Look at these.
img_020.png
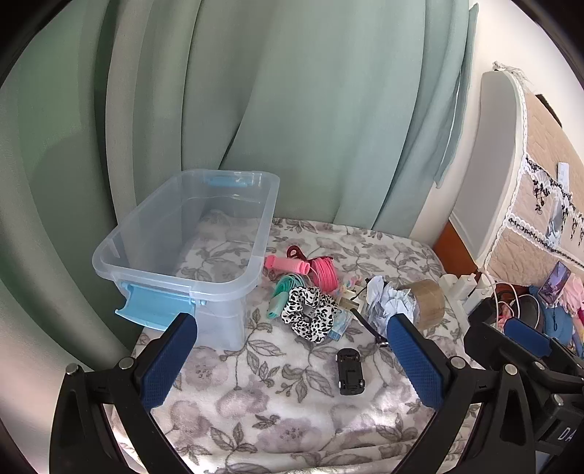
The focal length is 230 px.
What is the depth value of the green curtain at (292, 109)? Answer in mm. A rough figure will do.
365 mm
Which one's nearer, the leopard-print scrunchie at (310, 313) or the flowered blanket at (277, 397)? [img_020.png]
The flowered blanket
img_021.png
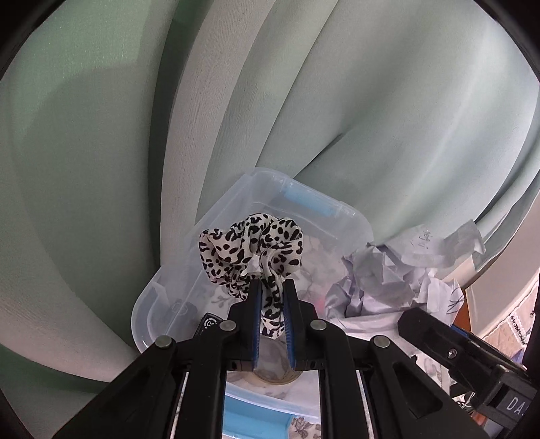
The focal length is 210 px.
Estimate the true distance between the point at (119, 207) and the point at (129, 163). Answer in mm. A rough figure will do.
59 mm
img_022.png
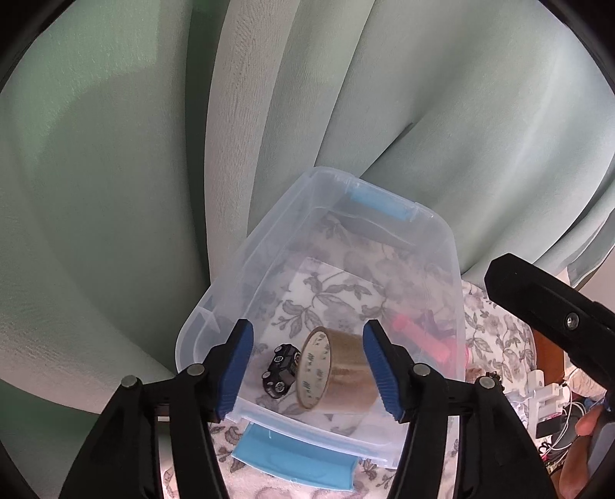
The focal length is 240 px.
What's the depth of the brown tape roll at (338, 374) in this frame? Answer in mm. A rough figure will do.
163 mm
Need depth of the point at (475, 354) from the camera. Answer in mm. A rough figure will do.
334 mm
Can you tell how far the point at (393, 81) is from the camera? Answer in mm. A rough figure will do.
215 mm
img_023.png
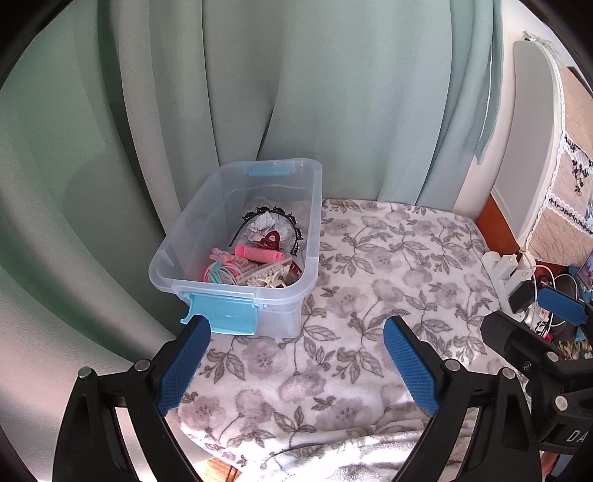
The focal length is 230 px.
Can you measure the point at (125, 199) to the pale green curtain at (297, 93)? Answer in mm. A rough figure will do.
349 mm
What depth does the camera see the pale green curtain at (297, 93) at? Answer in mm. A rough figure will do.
335 mm
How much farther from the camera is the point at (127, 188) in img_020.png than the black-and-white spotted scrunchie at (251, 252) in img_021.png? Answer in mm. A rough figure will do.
129 mm
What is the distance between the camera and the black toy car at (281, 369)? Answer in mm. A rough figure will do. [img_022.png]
237 mm
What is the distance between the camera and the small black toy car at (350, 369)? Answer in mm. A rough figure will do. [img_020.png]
266 mm
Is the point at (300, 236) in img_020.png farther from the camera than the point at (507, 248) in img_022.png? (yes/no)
Yes
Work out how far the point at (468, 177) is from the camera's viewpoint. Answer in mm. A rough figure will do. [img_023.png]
455 mm
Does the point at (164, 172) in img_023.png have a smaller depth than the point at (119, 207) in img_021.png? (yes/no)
No
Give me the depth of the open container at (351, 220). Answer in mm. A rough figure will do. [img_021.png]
328 mm
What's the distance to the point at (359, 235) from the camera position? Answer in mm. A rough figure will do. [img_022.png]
359 mm
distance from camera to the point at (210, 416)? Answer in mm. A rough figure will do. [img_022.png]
60 mm
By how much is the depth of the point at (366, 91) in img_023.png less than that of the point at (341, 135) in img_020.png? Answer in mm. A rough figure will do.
88 mm
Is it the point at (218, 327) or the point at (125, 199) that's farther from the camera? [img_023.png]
The point at (125, 199)
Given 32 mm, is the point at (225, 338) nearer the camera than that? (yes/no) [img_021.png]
No
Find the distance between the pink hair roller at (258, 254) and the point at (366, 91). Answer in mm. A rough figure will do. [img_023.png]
374 mm
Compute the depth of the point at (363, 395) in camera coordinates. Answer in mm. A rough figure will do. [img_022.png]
167 mm
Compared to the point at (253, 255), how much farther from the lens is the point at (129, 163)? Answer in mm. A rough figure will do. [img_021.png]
53 mm
